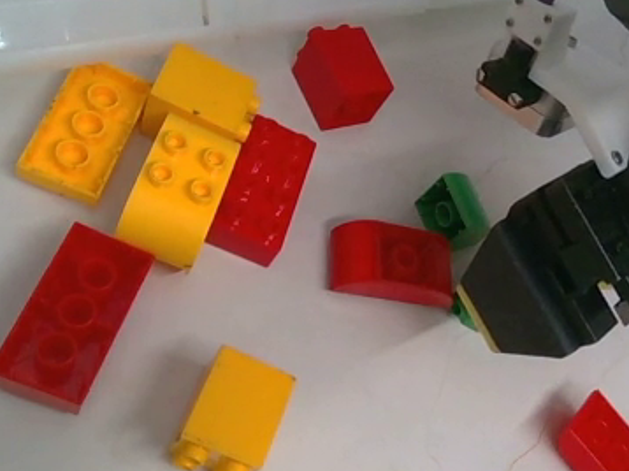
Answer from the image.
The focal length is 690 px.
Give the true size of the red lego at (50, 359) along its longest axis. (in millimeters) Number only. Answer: 65
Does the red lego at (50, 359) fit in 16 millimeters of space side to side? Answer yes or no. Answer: no
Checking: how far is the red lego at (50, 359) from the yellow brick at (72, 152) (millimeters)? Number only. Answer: 91
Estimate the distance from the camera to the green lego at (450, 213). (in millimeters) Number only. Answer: 353
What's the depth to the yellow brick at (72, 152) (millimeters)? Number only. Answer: 279
